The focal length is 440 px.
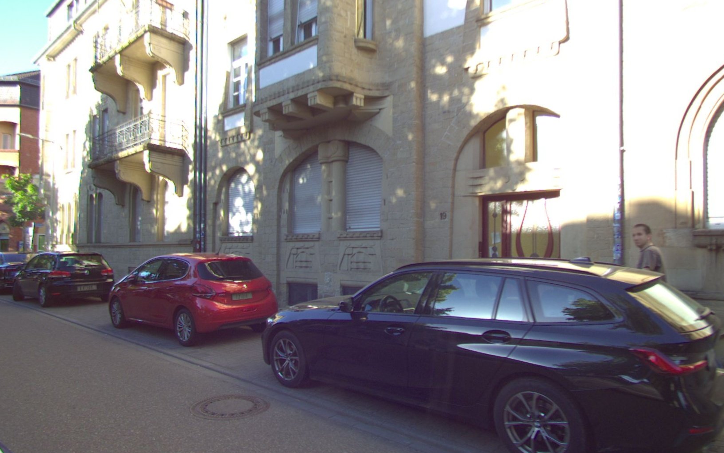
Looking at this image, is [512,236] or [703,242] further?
[512,236]

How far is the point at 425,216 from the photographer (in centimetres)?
838

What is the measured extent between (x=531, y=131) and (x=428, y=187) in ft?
6.52

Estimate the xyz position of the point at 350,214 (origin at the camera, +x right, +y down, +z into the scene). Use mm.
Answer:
(-248, -256, 9629)

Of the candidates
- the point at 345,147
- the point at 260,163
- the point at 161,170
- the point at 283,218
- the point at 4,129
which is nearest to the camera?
the point at 345,147

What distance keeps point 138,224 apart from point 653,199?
16.2 metres

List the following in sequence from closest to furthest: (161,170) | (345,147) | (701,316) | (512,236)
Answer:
(701,316) < (512,236) < (345,147) < (161,170)

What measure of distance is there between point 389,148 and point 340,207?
1764 mm

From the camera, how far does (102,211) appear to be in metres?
18.9

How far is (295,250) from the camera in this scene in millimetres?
10482

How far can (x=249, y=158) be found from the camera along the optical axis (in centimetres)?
1214

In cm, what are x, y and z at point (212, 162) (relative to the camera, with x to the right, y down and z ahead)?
(-455, -189, 1345)

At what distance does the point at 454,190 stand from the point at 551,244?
1.89 metres

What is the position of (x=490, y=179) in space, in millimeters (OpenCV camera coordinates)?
(2231, -784, 7725)

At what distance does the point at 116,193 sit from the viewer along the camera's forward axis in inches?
657

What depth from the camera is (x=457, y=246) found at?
803 cm

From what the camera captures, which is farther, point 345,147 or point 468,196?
point 345,147

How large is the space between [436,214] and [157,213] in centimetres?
1085

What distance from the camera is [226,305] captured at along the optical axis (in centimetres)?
702

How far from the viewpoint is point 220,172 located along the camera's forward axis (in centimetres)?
1308

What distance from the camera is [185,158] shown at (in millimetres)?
13878

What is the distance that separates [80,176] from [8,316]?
12203mm

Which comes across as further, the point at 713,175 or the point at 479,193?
the point at 479,193
